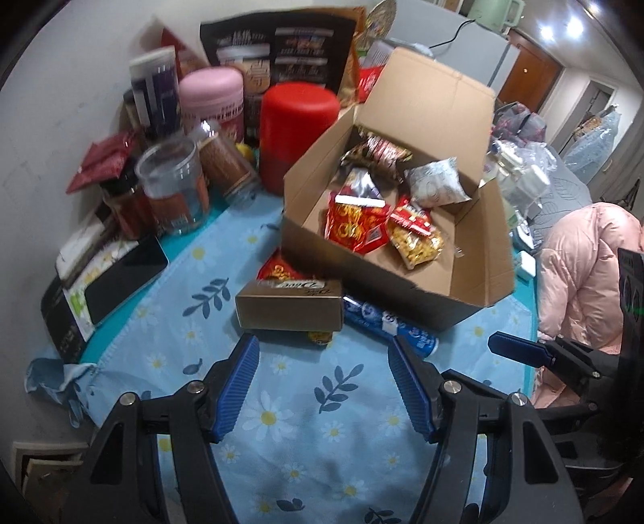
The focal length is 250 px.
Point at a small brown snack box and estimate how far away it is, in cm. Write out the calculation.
Location: (267, 304)
Edge pixels: (289, 280), (289, 330)
Apparent size = 330 - 280 = 50 px
Real size ~ 4.8 cm
Distance = focal length * real size / apparent size = 250 * 4.8 / 50 = 24.0 cm
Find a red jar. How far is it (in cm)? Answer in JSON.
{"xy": [298, 111], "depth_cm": 23.5}
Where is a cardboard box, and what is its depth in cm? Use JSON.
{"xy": [421, 104], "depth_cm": 32.8}
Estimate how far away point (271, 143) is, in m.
0.278
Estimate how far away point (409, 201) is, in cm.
35.3
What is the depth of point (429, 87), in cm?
32.5
